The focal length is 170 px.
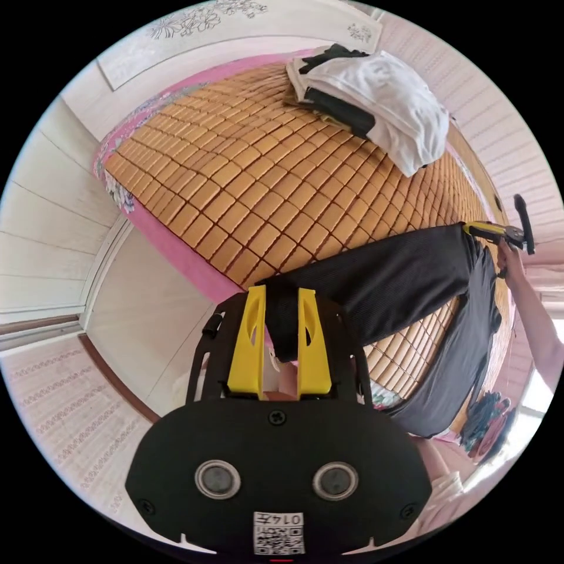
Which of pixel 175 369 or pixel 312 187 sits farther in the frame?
pixel 175 369

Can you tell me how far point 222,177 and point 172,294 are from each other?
2.585 feet

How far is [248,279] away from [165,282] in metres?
0.82

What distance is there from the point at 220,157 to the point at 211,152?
0.103 ft

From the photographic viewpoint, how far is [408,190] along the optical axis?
275mm

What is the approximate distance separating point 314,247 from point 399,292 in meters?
0.17

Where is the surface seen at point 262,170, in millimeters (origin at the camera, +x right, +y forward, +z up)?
(-36, 232, 194)

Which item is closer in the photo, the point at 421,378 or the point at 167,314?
the point at 421,378

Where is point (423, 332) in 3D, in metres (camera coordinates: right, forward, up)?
(0.297, 0.271, -0.095)

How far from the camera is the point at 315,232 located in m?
0.24

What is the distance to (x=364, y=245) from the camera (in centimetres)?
23.9

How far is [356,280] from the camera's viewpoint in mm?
230

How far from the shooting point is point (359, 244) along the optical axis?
0.25 meters

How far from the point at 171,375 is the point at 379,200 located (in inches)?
46.46

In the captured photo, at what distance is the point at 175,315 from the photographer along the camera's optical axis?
77.4 cm

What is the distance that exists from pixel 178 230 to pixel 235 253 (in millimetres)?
97

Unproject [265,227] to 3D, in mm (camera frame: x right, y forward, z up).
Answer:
(-28, 230, 89)

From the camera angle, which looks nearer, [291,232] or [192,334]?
[291,232]

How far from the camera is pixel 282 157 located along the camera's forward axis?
0.780 feet

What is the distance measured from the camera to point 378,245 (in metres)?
0.24

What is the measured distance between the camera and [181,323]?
0.78m
